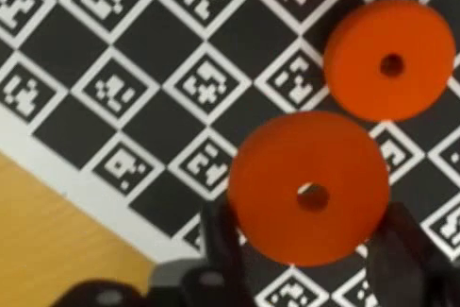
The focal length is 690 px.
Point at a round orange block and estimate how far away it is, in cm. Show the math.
Pixel: (317, 198)
Edges: (275, 119), (343, 256)
Size in pixels = √((343 - 275)² + (256 - 119)²) = 153 px
True size ≈ 3.6 cm
Depth = focal length · true size / size in pixels = 690 · 3.6 / 153 = 16.2 cm
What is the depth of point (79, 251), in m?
0.267
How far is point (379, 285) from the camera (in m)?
0.167
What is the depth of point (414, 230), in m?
0.151
